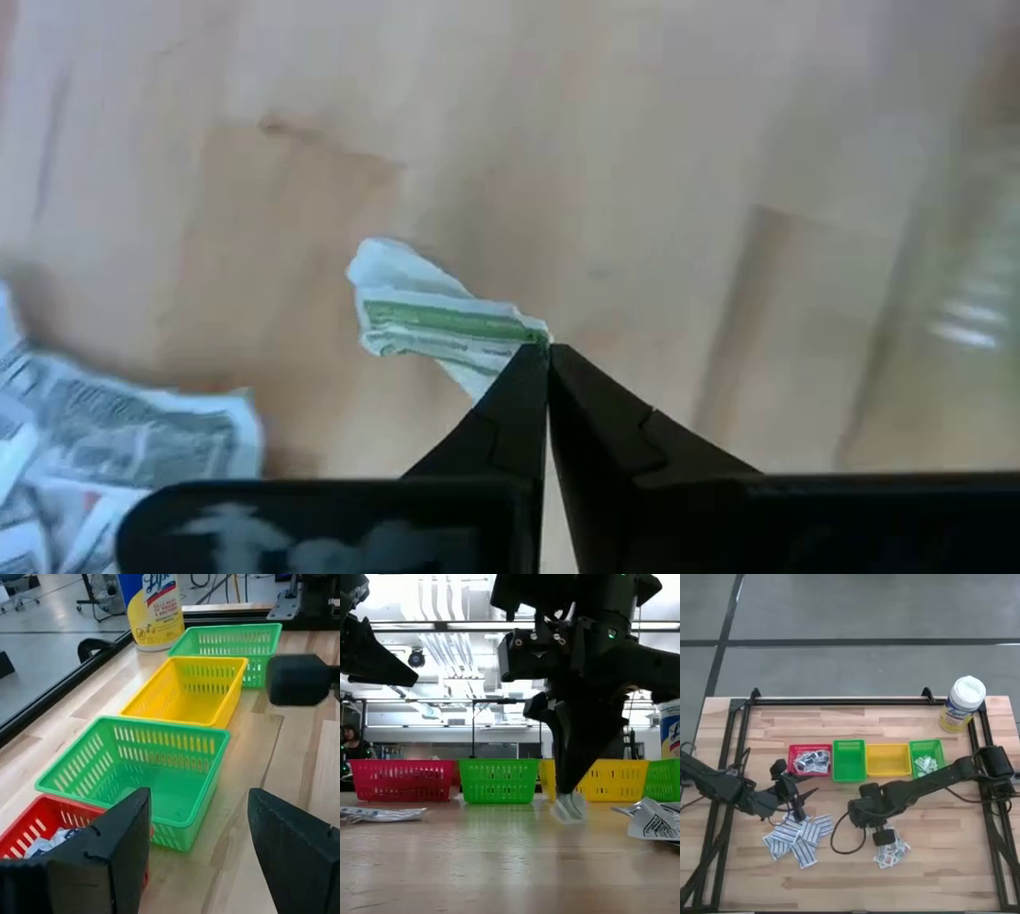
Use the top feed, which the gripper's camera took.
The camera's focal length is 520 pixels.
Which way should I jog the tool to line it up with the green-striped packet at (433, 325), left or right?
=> It's left for the green-striped packet at (433, 325).
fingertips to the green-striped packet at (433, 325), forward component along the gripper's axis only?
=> Around 1.6 centimeters forward.
